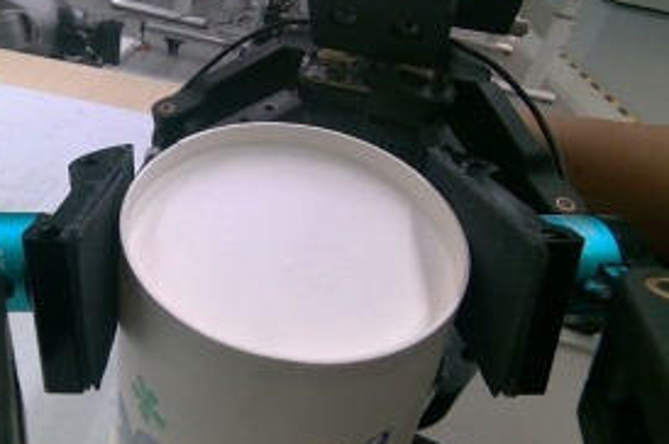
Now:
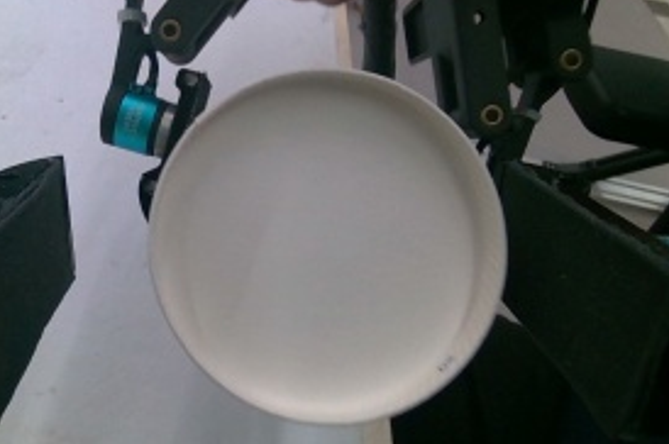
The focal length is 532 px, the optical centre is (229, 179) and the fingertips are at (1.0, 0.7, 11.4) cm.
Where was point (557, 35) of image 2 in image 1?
[543, 185]
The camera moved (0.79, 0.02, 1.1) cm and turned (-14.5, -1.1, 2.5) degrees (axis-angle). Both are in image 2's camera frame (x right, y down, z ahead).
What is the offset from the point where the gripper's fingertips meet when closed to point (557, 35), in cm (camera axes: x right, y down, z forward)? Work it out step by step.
In image 1: (543, 185)
Lens distortion: too large to triangulate
Depth by eye: about 12.7 cm
Right of the camera = (x - centre x) * depth / focal length = (557 - 229) * 12.7 / 532 = 7.8 cm
Down from the camera = (y - centre y) * depth / focal length = (35 - 179) * 12.7 / 532 = -3.4 cm
From the fingertips = (right, down, depth) - fingertips = (7.8, -3.4, 12.7) - (1.0, 0.7, 11.4) = (6.8, -4.1, 1.3) cm
Between the fingers? no
